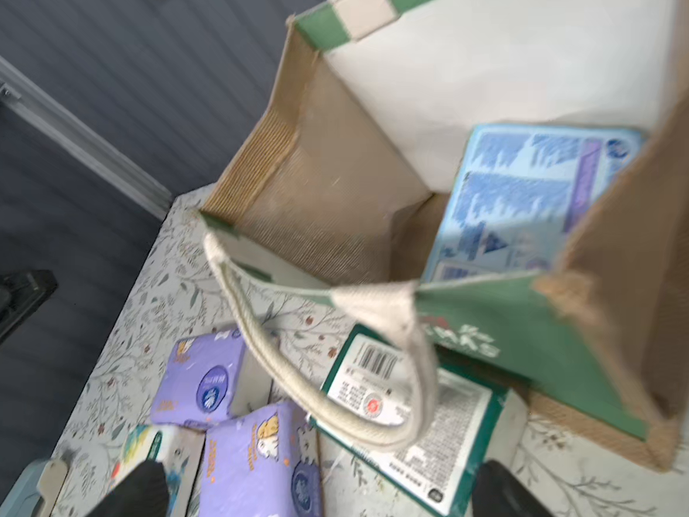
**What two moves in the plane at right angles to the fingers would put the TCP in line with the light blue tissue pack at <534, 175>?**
Right: 12.6 centimetres, then up: 2.3 centimetres.

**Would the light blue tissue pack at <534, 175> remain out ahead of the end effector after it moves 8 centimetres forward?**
Yes.

